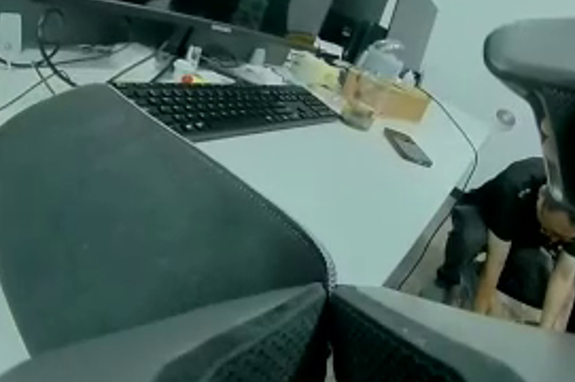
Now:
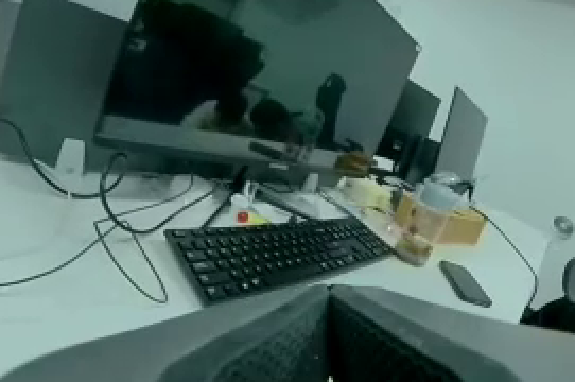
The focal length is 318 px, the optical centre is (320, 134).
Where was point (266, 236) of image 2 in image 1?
[210, 92]
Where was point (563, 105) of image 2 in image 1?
[514, 7]
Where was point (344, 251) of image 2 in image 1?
[290, 109]
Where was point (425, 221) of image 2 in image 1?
[368, 87]
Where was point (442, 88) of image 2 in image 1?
out of view
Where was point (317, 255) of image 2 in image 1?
[262, 110]
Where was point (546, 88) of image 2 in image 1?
out of view
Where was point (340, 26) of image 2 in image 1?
out of view
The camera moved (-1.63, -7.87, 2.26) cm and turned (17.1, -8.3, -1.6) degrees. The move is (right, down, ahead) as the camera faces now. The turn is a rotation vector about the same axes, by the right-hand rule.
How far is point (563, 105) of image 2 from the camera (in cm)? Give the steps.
Match in image 1: (514, 7)
Lens distortion: too large to triangulate
Depth: about 222.7 cm
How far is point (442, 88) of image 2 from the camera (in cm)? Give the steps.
Match in image 1: out of view, so can't triangulate
Depth: about 288.6 cm
